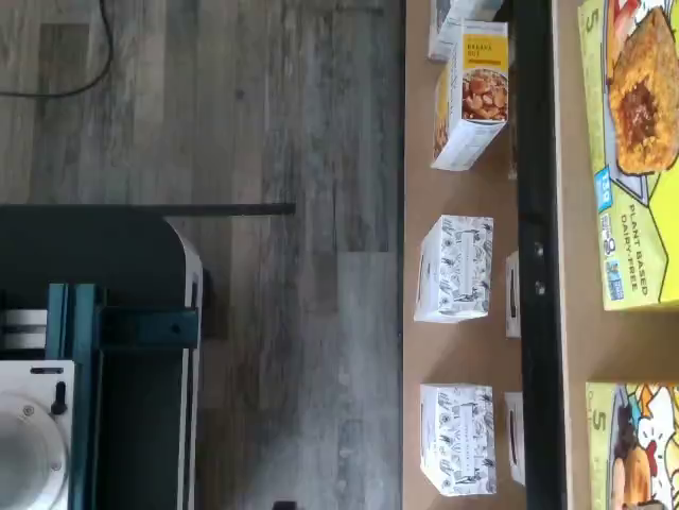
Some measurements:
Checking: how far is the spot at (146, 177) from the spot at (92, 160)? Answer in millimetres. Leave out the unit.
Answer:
95
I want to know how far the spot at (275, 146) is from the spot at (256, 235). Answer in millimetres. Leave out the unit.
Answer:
154
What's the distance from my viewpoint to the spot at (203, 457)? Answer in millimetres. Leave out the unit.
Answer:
989
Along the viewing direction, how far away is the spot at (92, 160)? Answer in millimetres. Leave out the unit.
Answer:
1064
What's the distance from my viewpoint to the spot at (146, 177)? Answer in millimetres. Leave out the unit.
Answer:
1058
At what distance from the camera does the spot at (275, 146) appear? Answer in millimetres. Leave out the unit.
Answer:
1067
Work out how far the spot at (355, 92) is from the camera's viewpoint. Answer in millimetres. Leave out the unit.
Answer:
1086
